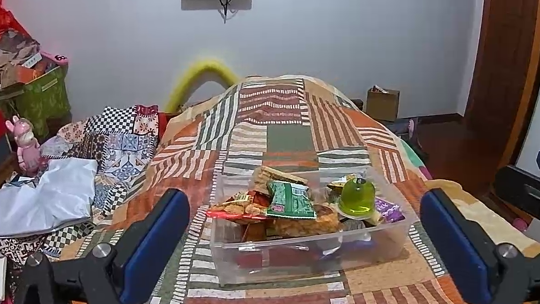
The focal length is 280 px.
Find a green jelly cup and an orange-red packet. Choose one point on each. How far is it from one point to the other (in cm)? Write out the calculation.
Green jelly cup: at (357, 194), depth: about 34.3 cm
Orange-red packet: at (232, 208), depth: about 32.1 cm
Offset in the image plane: about 15.5 cm
Depth offset = 34.3 - 32.1 = 2.2 cm
Distance = sqrt(offset in the image plane^2 + depth offset^2) = sqrt(15.5^2 + 2.2^2) = 15.7 cm
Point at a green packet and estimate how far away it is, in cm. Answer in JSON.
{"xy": [289, 199], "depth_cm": 32.7}
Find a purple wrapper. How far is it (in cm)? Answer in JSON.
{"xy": [390, 210], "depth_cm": 33.6}
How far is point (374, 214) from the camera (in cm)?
34.1
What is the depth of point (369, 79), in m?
1.98
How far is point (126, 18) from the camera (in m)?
1.35
